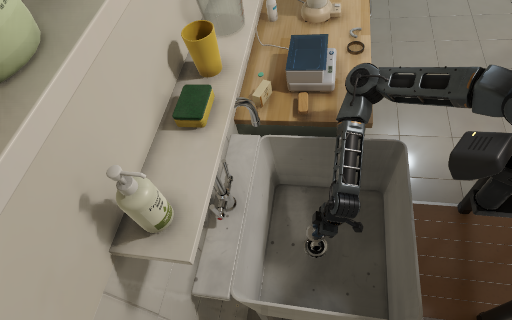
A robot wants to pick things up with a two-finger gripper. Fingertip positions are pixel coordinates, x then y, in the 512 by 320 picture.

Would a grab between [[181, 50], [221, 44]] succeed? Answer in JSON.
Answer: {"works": true}

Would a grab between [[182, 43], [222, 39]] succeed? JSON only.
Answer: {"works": true}

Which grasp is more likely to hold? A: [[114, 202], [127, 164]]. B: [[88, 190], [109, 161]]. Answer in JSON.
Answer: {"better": "A", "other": "misses"}

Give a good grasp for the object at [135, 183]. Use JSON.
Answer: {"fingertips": [[112, 197], [131, 166]]}

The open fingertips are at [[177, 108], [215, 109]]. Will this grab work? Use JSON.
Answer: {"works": true}

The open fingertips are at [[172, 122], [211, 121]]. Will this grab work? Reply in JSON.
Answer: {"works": true}

